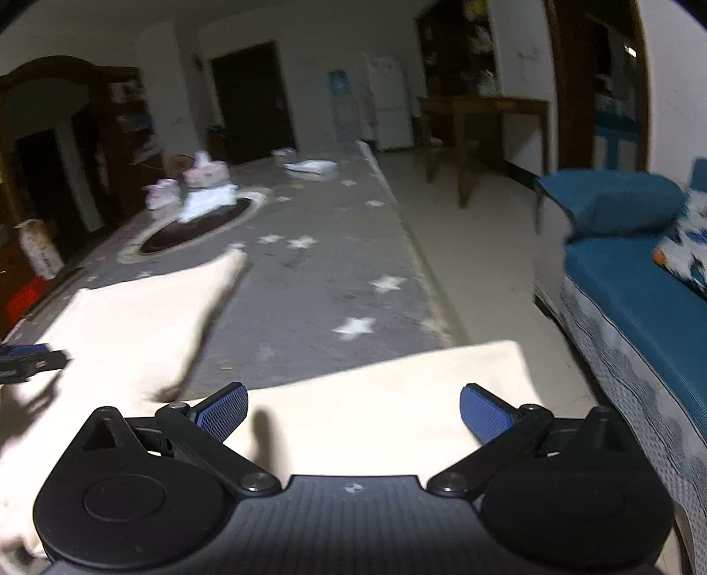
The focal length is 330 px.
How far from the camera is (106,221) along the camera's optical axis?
3.530 metres

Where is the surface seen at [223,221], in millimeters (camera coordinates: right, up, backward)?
(-212, 139, -498)

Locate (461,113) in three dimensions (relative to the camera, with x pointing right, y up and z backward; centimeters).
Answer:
(68.3, 121.7, -174.1)

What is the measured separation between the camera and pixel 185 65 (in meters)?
2.995

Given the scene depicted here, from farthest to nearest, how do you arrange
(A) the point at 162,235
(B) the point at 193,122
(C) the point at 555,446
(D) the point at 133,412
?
1. (B) the point at 193,122
2. (A) the point at 162,235
3. (D) the point at 133,412
4. (C) the point at 555,446

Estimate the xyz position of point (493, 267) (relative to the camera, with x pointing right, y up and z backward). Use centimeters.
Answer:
(67.6, 18.4, -147.7)

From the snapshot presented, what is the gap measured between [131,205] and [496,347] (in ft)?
13.923

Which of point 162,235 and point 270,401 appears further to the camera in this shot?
point 162,235

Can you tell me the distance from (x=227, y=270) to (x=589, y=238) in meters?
1.022

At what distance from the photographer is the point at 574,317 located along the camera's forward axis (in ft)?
2.719

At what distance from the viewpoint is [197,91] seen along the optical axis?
339.4cm

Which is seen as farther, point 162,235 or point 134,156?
point 134,156

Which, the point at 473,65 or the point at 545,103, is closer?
the point at 545,103

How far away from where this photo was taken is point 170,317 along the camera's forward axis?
0.261 metres

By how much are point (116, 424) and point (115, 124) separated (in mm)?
4188

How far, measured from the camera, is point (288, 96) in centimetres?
398.7

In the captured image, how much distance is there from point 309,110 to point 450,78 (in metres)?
2.058

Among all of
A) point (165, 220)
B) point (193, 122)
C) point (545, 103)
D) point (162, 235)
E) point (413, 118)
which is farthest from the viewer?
point (413, 118)

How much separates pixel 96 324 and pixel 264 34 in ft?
16.696

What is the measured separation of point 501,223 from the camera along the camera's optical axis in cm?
185.9

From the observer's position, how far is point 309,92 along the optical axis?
3.978m

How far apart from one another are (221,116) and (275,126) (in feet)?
2.827

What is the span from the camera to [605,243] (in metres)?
0.808
